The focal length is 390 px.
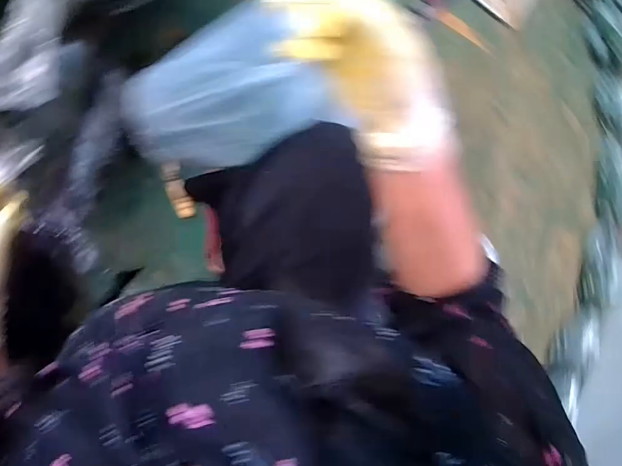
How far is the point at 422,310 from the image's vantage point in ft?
1.05

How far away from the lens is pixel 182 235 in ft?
2.62

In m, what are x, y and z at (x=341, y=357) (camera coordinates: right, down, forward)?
(0.018, 0.063, 0.190)

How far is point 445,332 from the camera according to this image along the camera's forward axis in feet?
0.91

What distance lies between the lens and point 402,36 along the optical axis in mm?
227

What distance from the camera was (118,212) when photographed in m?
0.76

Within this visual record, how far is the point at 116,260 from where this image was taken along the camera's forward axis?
30.19 inches

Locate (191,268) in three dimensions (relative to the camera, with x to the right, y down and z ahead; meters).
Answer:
(-0.253, 0.079, 0.792)

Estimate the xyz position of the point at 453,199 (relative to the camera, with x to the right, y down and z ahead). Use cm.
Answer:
(11.0, -2.2, 27.9)

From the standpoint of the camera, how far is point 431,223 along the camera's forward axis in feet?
0.96

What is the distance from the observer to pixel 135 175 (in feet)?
2.50

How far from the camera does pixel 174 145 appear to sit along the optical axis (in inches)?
18.06
